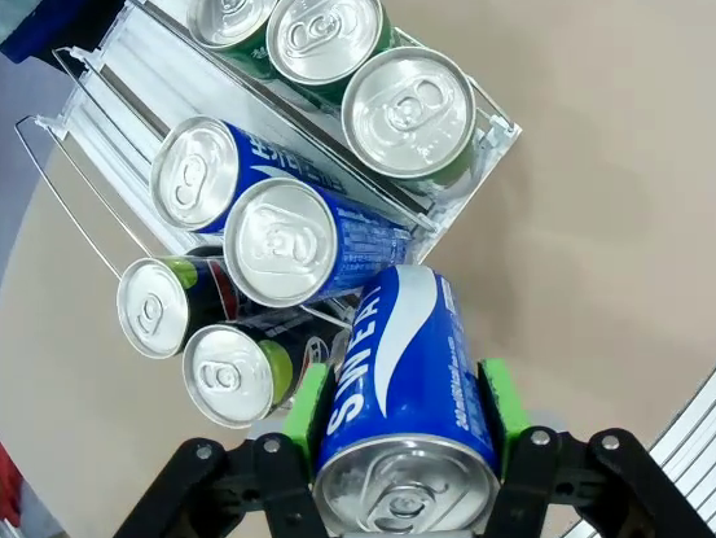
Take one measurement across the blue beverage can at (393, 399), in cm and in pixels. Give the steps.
True span ≈ 4.0 cm
Endpoints: (334, 399), (479, 399)
Span in the image = 479 − 334 = 145 px
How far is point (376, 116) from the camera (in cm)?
17.5
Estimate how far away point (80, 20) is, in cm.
36.5
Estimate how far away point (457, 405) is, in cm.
11.4
